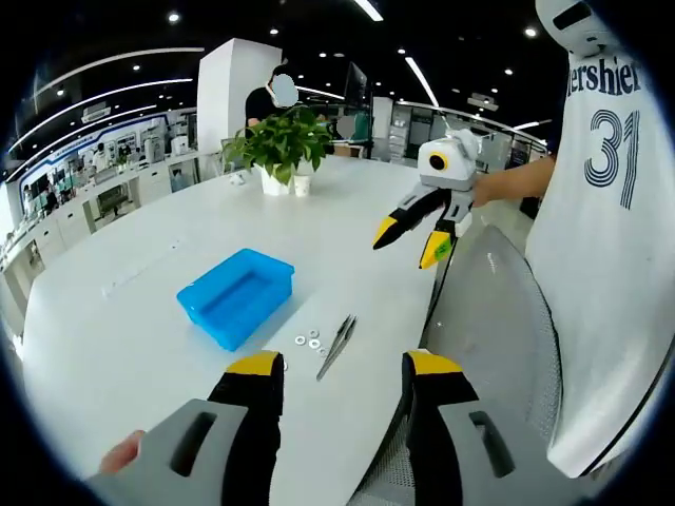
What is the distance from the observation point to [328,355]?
27.8cm

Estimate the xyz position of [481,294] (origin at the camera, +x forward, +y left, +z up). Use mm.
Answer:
(283, -212, -60)

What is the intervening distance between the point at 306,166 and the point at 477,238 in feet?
2.047

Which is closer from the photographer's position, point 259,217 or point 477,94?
point 259,217

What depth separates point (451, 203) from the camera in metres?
0.260

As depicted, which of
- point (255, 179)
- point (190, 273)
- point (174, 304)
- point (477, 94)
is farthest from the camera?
point (477, 94)

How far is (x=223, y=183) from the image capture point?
977mm

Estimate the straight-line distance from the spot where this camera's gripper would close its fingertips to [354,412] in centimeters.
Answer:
15.6

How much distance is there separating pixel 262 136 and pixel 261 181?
0.360m

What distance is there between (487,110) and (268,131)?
6.218 metres

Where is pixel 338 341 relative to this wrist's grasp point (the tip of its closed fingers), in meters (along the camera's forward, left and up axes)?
(0.184, 0.007, -0.064)

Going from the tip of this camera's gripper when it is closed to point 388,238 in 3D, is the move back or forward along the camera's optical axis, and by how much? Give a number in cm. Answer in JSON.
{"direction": "forward", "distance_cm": 16.6}

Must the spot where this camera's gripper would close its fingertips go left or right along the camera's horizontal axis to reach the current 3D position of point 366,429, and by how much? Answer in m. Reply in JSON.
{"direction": "right", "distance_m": 0.026}

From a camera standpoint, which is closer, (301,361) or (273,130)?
(301,361)

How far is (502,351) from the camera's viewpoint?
0.632ft

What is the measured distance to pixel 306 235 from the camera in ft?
1.825

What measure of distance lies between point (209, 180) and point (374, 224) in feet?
3.228

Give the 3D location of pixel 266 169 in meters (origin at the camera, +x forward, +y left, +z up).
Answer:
(0.670, 0.245, 0.283)

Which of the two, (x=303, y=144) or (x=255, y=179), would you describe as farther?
(x=255, y=179)

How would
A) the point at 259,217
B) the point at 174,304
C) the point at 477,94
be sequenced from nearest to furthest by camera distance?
1. the point at 174,304
2. the point at 259,217
3. the point at 477,94

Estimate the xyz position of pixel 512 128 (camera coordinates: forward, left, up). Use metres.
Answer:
(3.878, -4.592, 3.390)

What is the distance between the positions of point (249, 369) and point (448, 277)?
40.7 cm

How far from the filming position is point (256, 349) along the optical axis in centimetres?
27.4

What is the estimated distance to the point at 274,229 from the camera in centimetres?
57.4

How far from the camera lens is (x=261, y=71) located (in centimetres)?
232.9

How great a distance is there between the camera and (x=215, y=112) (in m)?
2.356

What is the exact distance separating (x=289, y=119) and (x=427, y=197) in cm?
63.9
